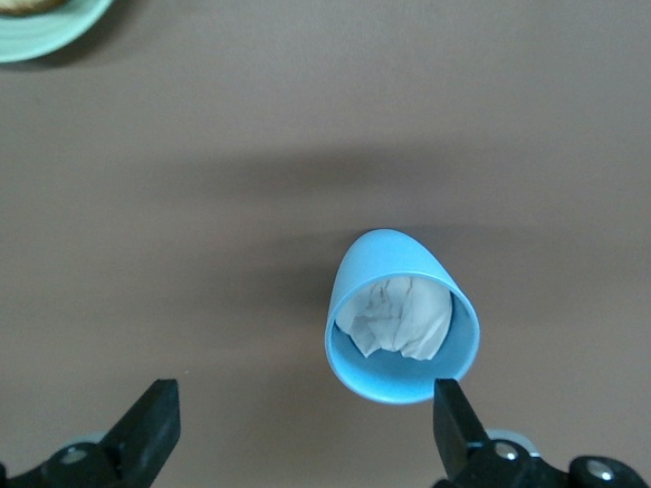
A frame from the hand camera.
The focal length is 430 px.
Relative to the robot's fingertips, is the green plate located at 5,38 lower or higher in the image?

higher

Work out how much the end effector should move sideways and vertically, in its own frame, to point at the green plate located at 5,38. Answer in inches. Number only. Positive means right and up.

-7.4, 6.5

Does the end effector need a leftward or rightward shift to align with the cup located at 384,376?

right

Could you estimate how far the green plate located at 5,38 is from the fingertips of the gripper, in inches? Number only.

10.8

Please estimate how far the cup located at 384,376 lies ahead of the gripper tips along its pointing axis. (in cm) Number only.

8.5

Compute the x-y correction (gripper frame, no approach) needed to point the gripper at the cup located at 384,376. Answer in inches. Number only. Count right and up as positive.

1.5, -1.3

